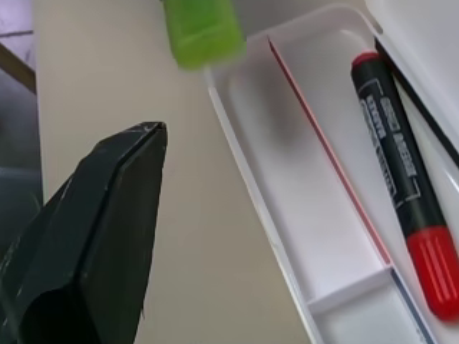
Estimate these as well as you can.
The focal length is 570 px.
[request] open gripper how much for the marker at (409, 182)? Reply in plain English.
[reply] Something like 0.017 metres.
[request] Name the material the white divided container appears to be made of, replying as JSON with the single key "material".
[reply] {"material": "plastic"}
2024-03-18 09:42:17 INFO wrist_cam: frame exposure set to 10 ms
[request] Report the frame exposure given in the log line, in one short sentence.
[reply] The frame exposure was set to 10 ms.
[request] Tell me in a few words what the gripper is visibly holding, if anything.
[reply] Nothing that can be seen
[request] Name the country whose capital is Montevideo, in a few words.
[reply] Uruguay
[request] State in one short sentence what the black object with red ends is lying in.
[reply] It is lying in a white tray with compartments.
